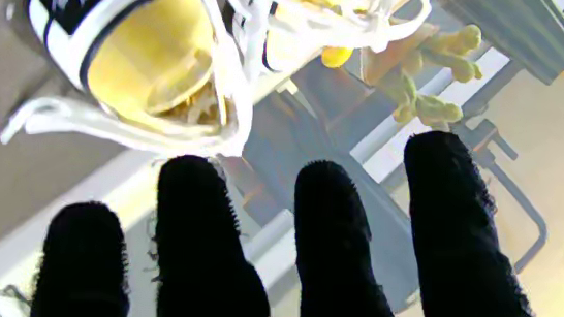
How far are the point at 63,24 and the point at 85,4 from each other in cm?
1.3

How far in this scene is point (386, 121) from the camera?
577mm

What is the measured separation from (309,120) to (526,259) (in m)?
0.272

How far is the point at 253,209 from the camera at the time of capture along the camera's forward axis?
54.4cm

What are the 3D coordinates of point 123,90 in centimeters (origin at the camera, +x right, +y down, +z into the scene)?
(-6.4, -2.8, 23.6)

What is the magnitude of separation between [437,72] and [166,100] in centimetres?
42.3

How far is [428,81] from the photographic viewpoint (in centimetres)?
59.3

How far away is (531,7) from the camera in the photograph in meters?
0.630

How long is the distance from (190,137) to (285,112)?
0.274 metres

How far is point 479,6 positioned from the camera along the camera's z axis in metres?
0.620

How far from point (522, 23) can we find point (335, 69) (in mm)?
235

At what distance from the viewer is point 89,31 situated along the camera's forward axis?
0.224 m

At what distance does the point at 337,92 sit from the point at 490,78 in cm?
17.8

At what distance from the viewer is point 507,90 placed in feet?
1.994

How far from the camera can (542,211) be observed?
593mm

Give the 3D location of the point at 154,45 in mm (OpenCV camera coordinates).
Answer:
(-50, -45, 227)

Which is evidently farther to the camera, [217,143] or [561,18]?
[561,18]

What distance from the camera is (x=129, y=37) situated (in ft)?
0.737

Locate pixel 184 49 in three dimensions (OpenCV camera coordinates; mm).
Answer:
(-39, -45, 232)
